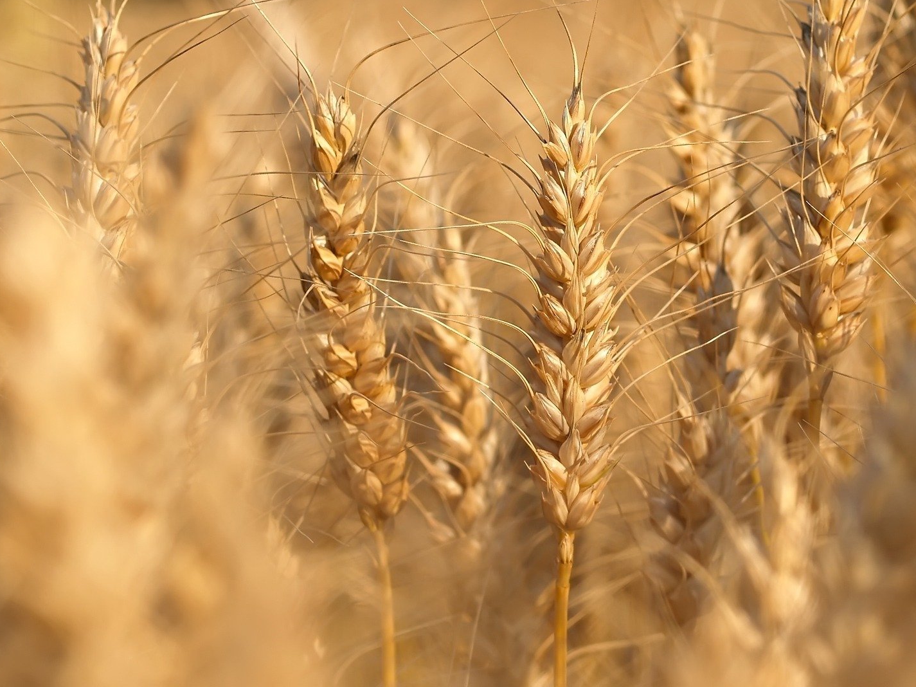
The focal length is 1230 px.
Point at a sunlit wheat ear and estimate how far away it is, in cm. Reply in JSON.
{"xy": [351, 321], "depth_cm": 24.2}
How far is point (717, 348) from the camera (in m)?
0.260
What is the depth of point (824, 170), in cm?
24.0
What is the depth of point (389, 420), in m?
0.247
